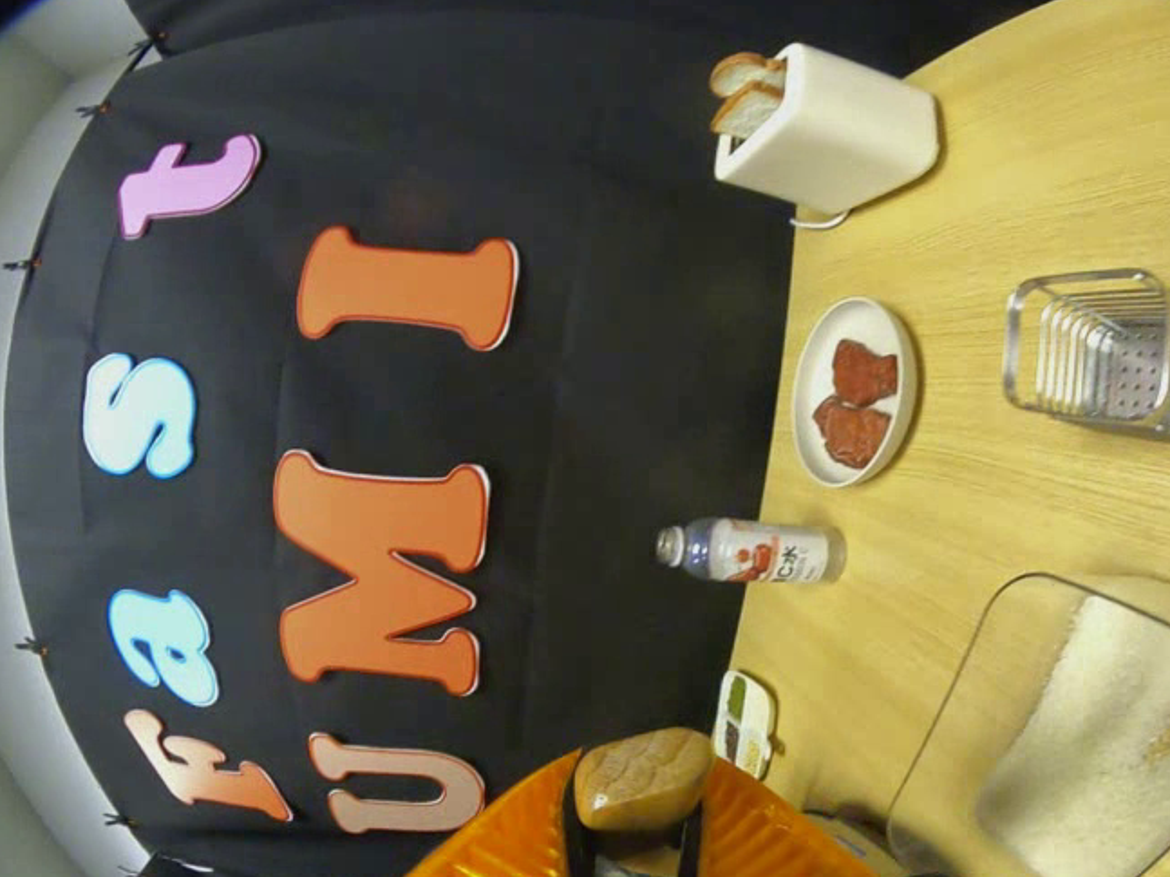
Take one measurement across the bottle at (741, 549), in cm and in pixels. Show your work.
Actual span ≈ 19.2 cm
Edge pixels: (655, 549), (843, 549)
Apparent span = 843 - 655 = 188 px
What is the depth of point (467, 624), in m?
0.778
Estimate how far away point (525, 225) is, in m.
0.699
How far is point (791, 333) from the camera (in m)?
0.733
